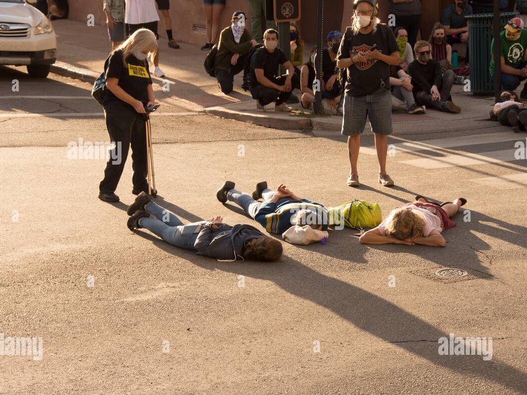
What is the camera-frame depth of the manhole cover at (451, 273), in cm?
741.8
